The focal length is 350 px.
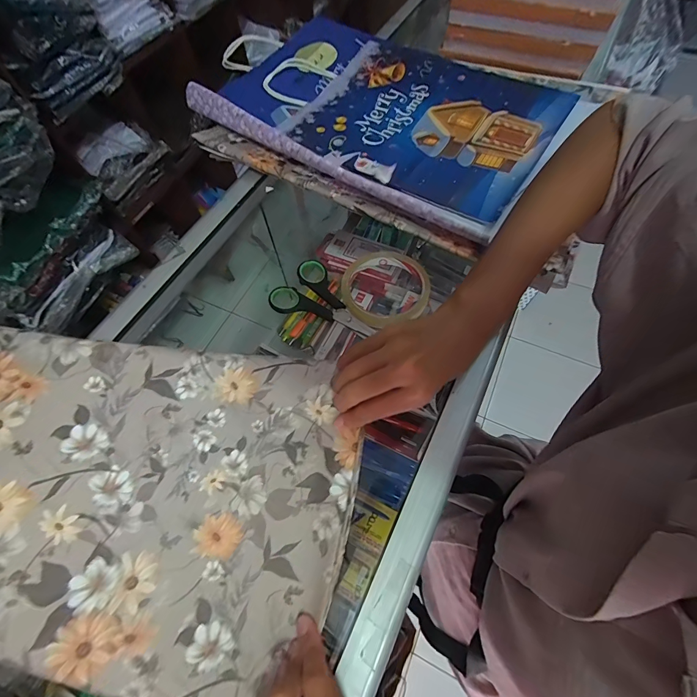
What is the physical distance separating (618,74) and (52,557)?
1579 millimetres

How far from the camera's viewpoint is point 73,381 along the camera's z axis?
0.262m

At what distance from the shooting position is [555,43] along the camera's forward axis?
0.479 m

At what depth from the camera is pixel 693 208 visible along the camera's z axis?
9.58 inches

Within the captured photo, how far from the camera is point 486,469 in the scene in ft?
1.444

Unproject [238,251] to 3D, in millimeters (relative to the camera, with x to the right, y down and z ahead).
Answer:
(-508, -448, 1641)

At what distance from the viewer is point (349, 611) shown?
0.416m

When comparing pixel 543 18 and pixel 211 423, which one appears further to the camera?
pixel 543 18

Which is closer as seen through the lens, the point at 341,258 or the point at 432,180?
the point at 432,180

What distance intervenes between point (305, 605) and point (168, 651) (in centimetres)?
8.7

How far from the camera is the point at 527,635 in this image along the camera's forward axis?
239mm

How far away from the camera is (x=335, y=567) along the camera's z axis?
25.5 cm

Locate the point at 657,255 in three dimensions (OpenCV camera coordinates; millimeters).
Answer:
(237, -71, 272)

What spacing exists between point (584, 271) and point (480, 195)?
0.576 ft

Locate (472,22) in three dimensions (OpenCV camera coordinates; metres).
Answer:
(0.177, -0.465, 0.506)

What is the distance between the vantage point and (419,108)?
491 mm

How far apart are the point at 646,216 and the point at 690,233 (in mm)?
34

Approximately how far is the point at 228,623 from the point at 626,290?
15.67 inches

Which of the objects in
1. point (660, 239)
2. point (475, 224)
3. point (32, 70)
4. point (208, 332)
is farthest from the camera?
point (208, 332)

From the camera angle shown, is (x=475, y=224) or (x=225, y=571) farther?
(x=475, y=224)

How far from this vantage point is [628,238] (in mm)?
287

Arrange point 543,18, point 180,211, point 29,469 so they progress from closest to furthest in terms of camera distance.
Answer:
point 29,469
point 543,18
point 180,211

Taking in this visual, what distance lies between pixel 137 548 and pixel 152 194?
1257 mm
